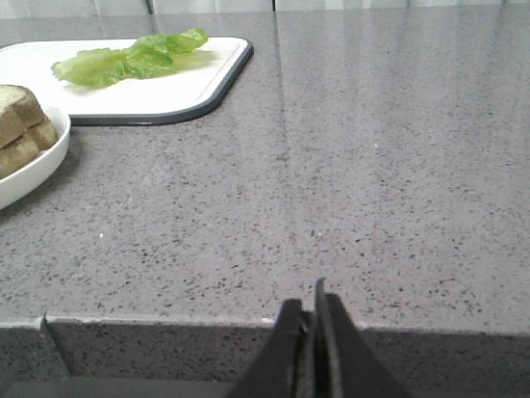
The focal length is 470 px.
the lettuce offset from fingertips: left by 17.4 cm / up by 3.9 cm / forward by 38.0 cm
